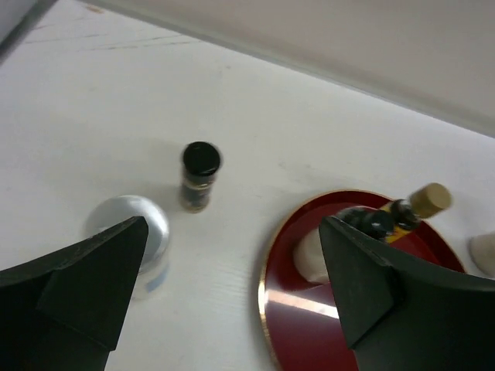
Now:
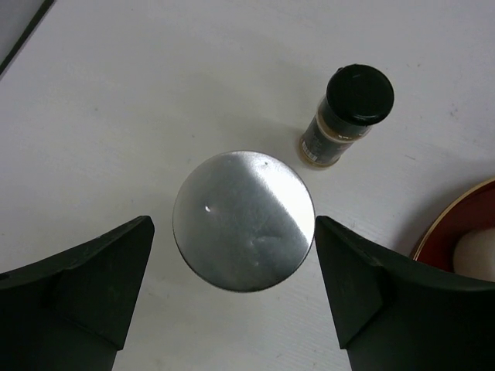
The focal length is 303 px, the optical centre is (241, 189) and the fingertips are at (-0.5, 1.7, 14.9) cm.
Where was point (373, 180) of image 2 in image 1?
[236, 214]
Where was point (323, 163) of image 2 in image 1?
[198, 207]
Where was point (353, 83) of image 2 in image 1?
[196, 152]
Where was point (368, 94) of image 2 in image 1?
[206, 158]
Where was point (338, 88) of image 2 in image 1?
[188, 157]
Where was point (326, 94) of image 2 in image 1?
[183, 161]
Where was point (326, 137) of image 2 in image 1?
[190, 188]
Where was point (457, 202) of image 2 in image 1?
[289, 217]
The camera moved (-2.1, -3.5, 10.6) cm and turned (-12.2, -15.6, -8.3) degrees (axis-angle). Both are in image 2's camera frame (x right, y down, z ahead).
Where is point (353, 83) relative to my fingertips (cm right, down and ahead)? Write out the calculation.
In image 1: (196, 152)
Lens distortion: small
With the camera's turn undone = (196, 152) rotated by (12.2, 15.6, 8.3) degrees = (290, 83)
Disparity in x = 290 - 353 = -63 px
Pixels from centre = 290 - 241 = 49 px
Depth = (focal length * move right - pixels from centre * move ahead) / disparity = (303 * (-2.1) - 49 * 10.6) / (-63) = (-636.3 - 519.4) / (-63) = -1155.7 / (-63) = 18.3 cm
Right of the camera = (x - centre x) * depth / focal length = (353 - 241) * 18.3 / 303 = 6.8 cm
Down from the camera = (y - centre y) * depth / focal length = (83 - 189) * 18.3 / 303 = -6.4 cm
Offset = (right, down, depth) - fingertips = (6.8, -6.4, 18.3) - (-0.5, 1.7, 14.9) = (7.3, -8.1, 3.4) cm
Between the fingers? no
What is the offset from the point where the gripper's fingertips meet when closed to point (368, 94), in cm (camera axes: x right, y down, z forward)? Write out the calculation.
In image 1: (206, 158)
Lens distortion: small
With the camera's turn undone = (206, 158) rotated by (12.2, 15.6, 8.3) degrees = (299, 91)
Disparity in x = 299 - 368 = -69 px
Pixels from centre = 299 - 241 = 58 px
Depth = (focal length * move right - pixels from centre * move ahead) / disparity = (303 * (-2.1) - 58 * 10.6) / (-69) = (-636.3 - 614.8) / (-69) = -1251.1 / (-69) = 18.1 cm
Right of the camera: about 7.7 cm
Down from the camera: about -5.8 cm
Offset = (right, down, depth) - fingertips = (7.7, -5.8, 18.1) - (-0.5, 1.7, 14.9) = (8.2, -7.5, 3.2) cm
Between the fingers? no
